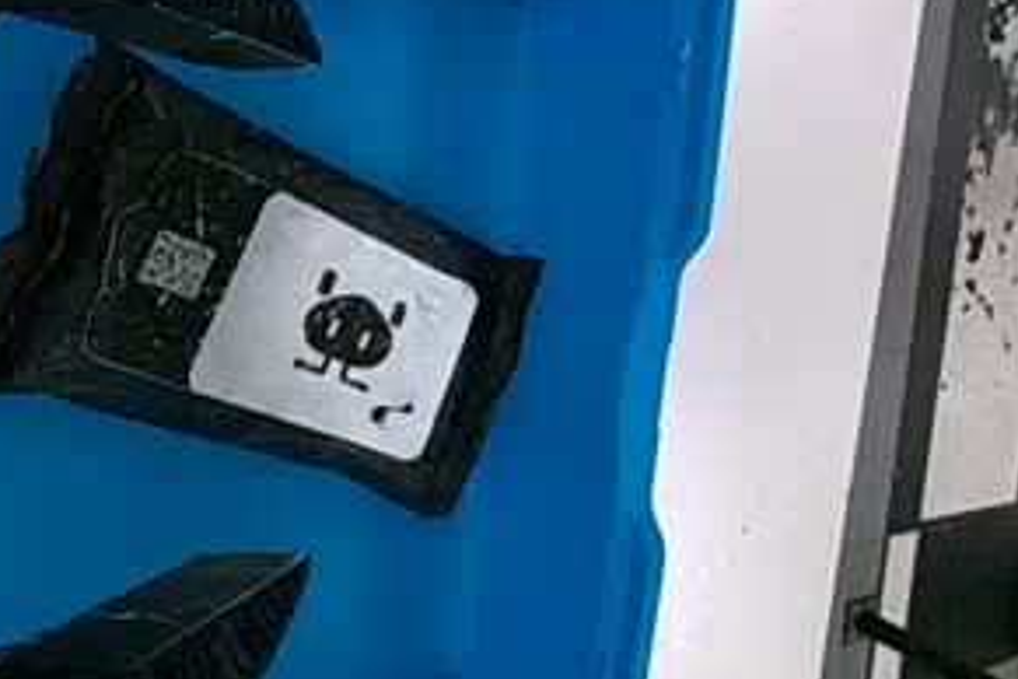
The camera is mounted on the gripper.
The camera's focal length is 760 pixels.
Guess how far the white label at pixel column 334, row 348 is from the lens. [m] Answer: 0.203 metres
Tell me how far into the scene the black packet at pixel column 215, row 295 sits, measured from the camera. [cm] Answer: 18.5 centimetres
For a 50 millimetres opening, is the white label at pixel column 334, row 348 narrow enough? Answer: no
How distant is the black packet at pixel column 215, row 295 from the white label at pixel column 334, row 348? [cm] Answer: 3.2 centimetres
